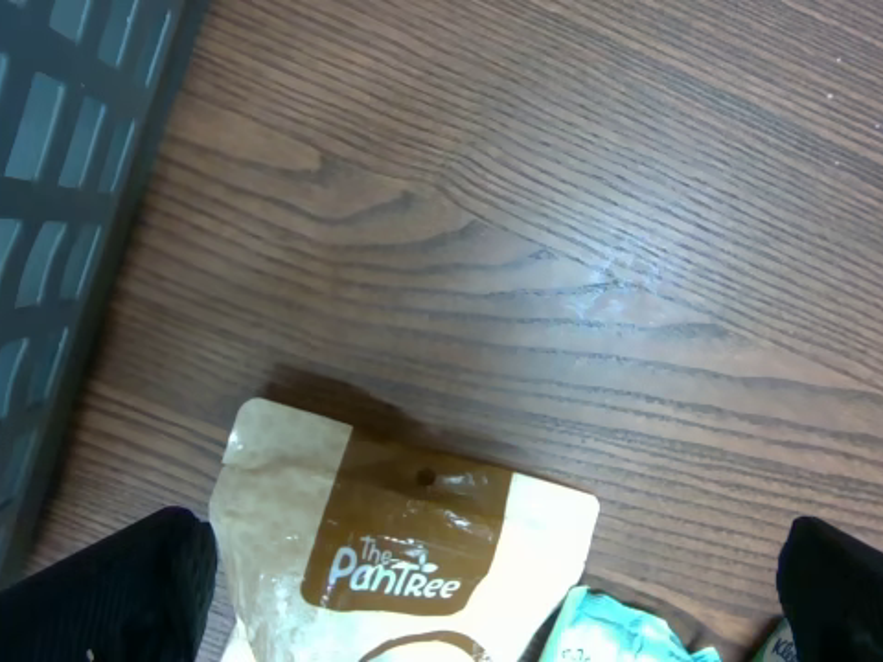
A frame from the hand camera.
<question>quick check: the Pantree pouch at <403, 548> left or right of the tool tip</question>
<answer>left</answer>
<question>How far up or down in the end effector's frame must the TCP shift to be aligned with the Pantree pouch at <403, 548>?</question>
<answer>10.2 centimetres down</answer>
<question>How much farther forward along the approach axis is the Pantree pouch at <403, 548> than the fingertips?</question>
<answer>about 9.7 centimetres</answer>
